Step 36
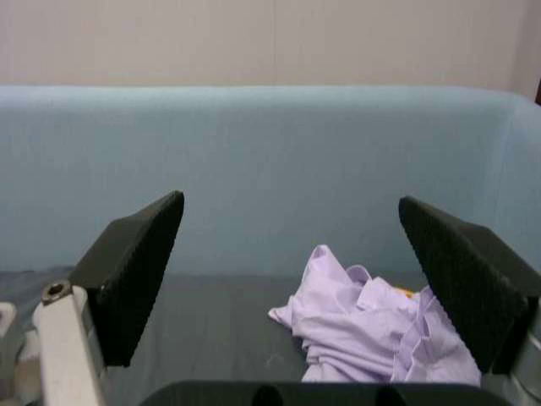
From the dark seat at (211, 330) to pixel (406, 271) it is 554 millimetres.
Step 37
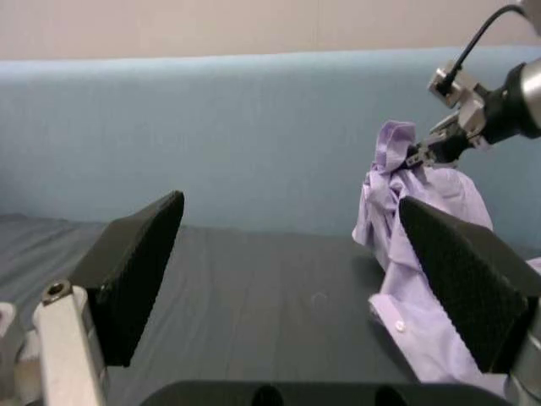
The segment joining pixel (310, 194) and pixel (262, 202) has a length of 142 millimetres.
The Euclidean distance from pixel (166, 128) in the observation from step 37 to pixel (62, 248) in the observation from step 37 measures 343 millimetres.
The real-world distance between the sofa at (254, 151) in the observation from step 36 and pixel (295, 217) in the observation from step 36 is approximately 174 millimetres.
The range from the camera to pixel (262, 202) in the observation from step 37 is 824 millimetres.
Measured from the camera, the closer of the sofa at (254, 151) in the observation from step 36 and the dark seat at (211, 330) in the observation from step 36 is the dark seat.
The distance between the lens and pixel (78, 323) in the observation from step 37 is 65 millimetres.
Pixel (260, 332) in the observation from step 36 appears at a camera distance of 543 millimetres.
